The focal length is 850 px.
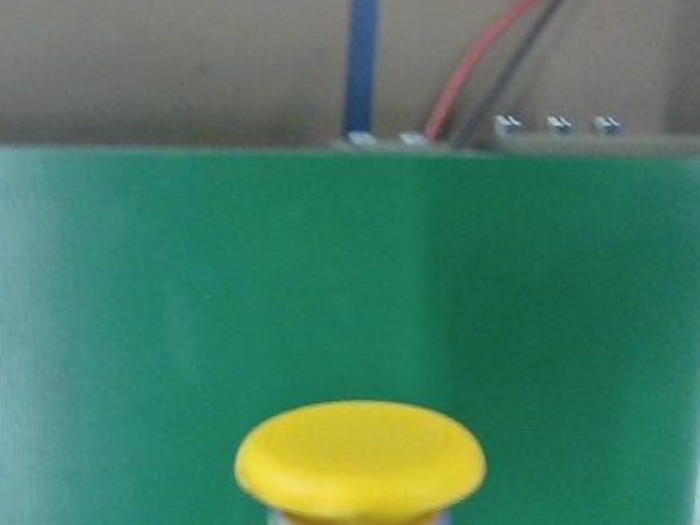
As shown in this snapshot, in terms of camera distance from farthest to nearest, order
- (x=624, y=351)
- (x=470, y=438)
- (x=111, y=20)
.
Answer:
(x=111, y=20)
(x=624, y=351)
(x=470, y=438)

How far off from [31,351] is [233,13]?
5.48 inches

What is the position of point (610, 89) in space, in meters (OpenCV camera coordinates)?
(0.093, -0.062, 0.315)

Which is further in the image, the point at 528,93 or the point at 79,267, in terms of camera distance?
the point at 528,93

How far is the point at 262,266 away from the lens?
24.0 centimetres

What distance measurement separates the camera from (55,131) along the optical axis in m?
0.30

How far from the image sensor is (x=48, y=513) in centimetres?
23.9

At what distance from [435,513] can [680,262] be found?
0.465 feet

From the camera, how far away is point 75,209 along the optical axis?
234 millimetres

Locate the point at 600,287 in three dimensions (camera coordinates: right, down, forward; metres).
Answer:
(0.072, 0.008, 0.250)

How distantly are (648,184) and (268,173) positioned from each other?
0.354 ft

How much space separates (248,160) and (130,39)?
0.09 metres

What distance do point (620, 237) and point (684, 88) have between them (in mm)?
98

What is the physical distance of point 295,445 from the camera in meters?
0.15

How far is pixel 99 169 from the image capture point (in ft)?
0.77

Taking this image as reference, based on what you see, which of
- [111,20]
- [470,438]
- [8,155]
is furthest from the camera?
[111,20]

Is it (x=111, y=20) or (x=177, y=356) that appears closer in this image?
(x=177, y=356)

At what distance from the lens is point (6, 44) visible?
0.29 metres

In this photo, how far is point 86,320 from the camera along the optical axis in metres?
0.24

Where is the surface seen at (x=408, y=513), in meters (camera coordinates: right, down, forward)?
(0.010, 0.041, 0.137)

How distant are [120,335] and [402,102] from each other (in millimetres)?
135

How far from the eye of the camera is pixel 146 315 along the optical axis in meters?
0.24
